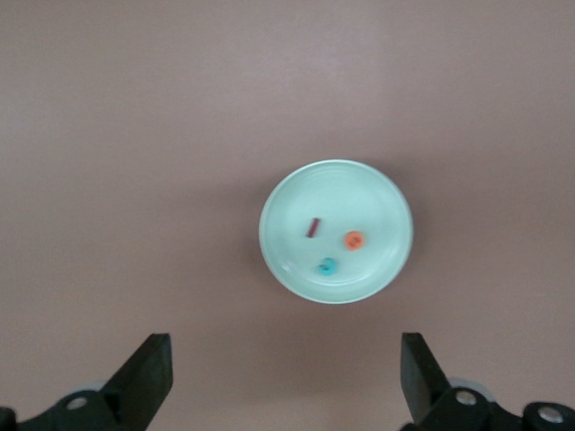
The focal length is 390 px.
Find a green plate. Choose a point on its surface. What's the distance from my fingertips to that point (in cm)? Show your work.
Where the fingertips would meet: at (287, 341), depth ≈ 16.4 cm
Green plate: at (345, 194), depth ≈ 51.7 cm
Forward = object depth − fingertip depth = 51.7 − 16.4 = 35.3 cm
Right of the fingertips ≈ 5.5 cm
Down from the fingertips ≈ -6.2 cm
Distance = √(forward² + right² + down²) = √(35.3² + 5.5² + (-6.2)²) = 36.3 cm
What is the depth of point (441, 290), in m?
0.550
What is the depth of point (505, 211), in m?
0.526
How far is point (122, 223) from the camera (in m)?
0.531
